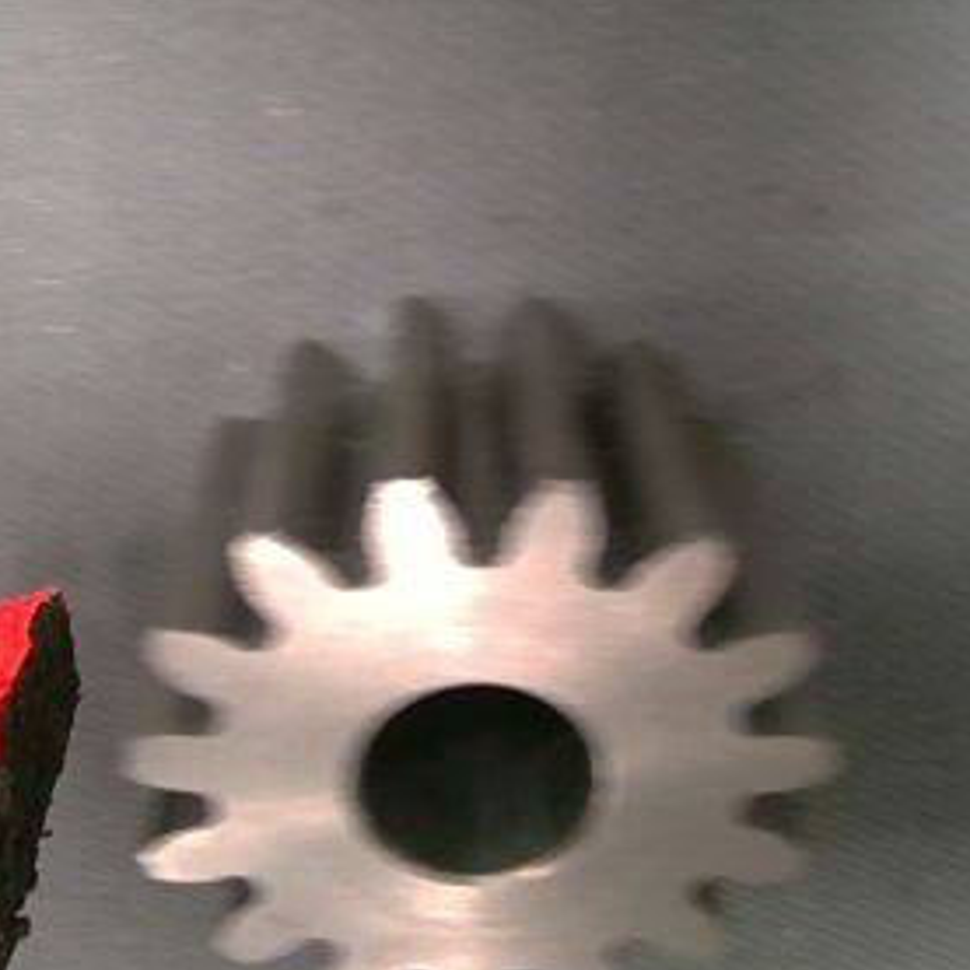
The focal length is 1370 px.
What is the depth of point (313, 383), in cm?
9.9
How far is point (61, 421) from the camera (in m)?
0.10
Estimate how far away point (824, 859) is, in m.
0.12
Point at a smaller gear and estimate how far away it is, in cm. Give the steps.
Position in the image: (485, 751)
Edges: (231, 579), (794, 792)
Apparent span = √((794 − 231)² + (792 − 579)²) = 602 px
True span ≈ 3.7 cm
Depth = focal length × true span / apparent span = 1370 × 3.7 / 602 = 8.4 cm
